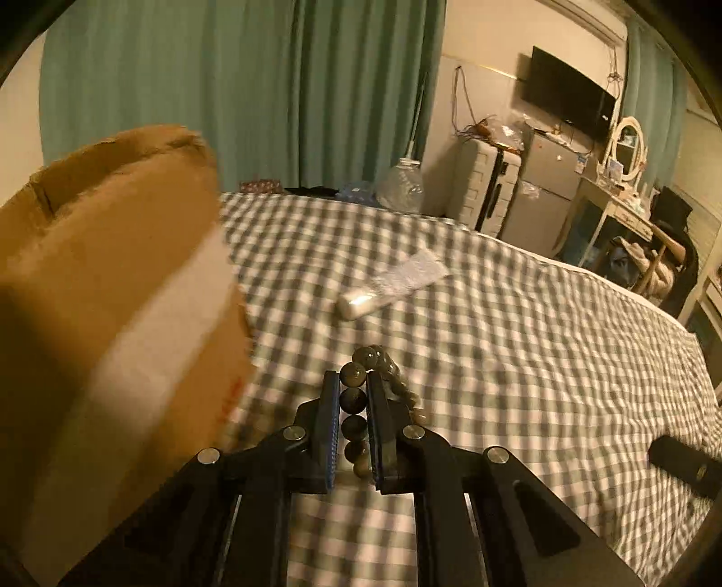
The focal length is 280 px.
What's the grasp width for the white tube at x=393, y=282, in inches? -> Looks like 1.0 in.
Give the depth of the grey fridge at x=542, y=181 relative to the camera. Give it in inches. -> Somewhere near 44.3 in.
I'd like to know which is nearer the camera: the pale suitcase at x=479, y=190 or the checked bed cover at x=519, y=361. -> The checked bed cover, I think.
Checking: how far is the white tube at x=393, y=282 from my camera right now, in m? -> Estimated at 0.218 m.
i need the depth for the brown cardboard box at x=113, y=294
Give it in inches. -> It's about 2.0 in away.
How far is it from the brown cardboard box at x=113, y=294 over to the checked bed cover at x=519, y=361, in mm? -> Just about 245 mm.
